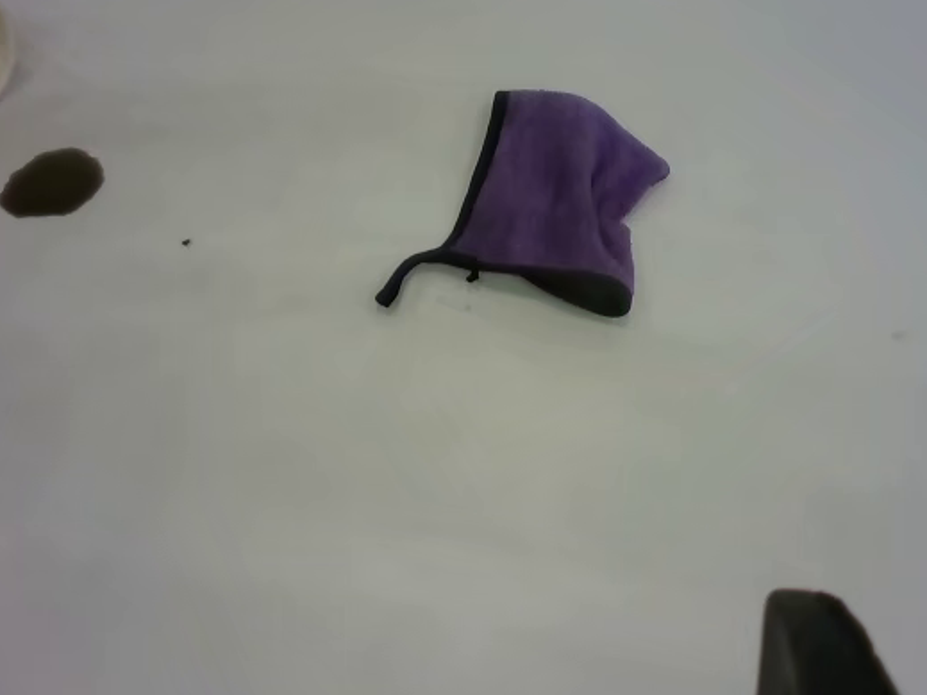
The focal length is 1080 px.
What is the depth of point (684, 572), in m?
0.49
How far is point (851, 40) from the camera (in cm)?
66.2
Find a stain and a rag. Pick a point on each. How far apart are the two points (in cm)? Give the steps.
Stain: at (50, 181), depth ~ 58.2 cm
Rag: at (561, 199), depth ~ 57.0 cm
Gap in the image plane ~ 27.1 cm
Depth gap = 58.2 - 57.0 = 1.2 cm
Distance = sqrt(gap in the image plane**2 + depth gap**2) = sqrt(27.1**2 + 1.2**2) = 27.1 cm
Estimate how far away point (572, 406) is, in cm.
53.1
